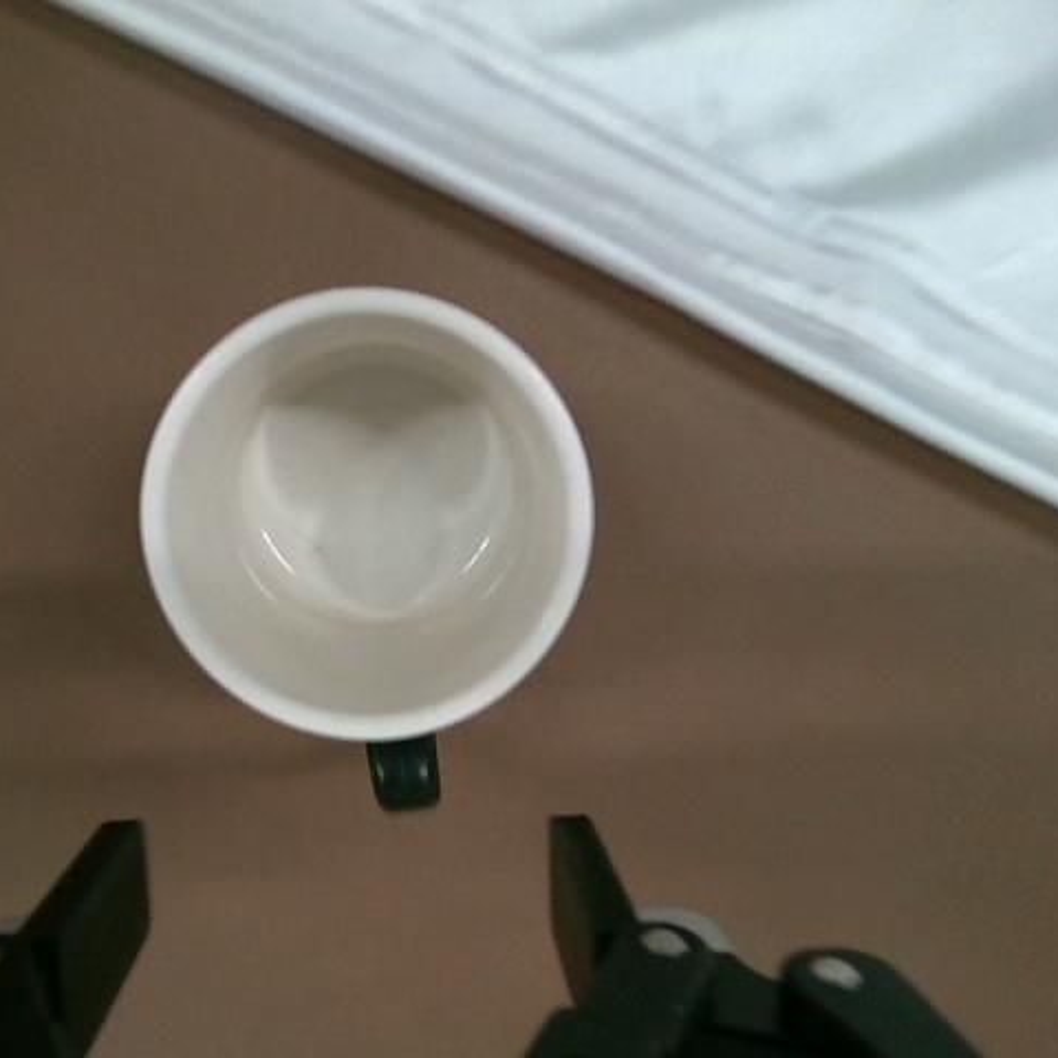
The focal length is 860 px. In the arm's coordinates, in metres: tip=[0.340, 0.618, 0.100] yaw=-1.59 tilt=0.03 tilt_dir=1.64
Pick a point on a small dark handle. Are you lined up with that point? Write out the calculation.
Small dark handle: pixel (404, 765)
Going straight down, the gripper lands at: (376, 693)
Offset right in the picture ≈ 0.009 m
Offset up in the picture ≈ -0.017 m
Picture right, in the arm's axes = (cos(yaw), sin(yaw)) = (cos(-1.59), sin(-1.59)) = (-0.019, -1.000)
Picture up, in the arm's axes = (-sin(yaw), cos(yaw)) = (1.000, -0.019)
Move = offset right × picture right + offset up × picture up = 0.009 × (-0.019, -1.000) + (-0.017) × (1.000, -0.019) = (-0.017, -0.009) m
New position = tip + move = (0.340, 0.618) + (-0.017, -0.009) = (0.323, 0.609) m
Distance to move = √((-0.017)² + (-0.009)²) = 0.019 m
Lined up (within 0.02 m)? 0.019 < 0.02, so yes
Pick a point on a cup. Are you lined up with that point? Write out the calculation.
Cup: pixel (369, 483)
Going straight down, the gripper lands at: (376, 693)
Offset right in the picture ≈ 0.000 m
Offset up in the picture ≈ 0.064 m
Picture right, in the arm's axes = (cos(yaw), sin(yaw)) = (cos(-1.59), sin(-1.59)) = (-0.019, -1.000)
Picture up, in the arm's axes = (-sin(yaw), cos(yaw)) = (1.000, -0.019)
Move = offset right × picture right + offset up × picture up = 0.000 × (-0.019, -1.000) + 0.064 × (1.000, -0.019) = (0.064, -0.001) m
New position = tip + move = (0.340, 0.618) + (0.064, -0.001) = (0.404, 0.617) m
Distance to move = √(0.064² + (-0.001)²) = 0.064 m
Lined up (within 0.02 m)? 0.064 ≥ 0.02, so no
